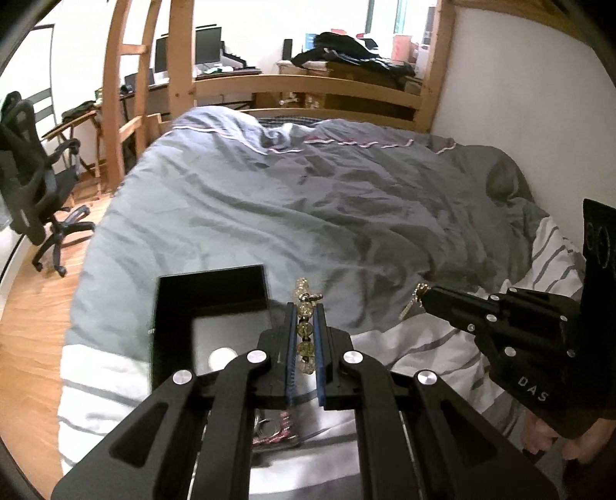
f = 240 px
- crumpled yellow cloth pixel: Not found.
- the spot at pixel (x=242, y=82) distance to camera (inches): 26
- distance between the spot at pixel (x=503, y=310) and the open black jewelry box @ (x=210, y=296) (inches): 11
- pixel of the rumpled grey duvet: (x=308, y=200)
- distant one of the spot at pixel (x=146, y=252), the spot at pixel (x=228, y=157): spot at pixel (x=228, y=157)
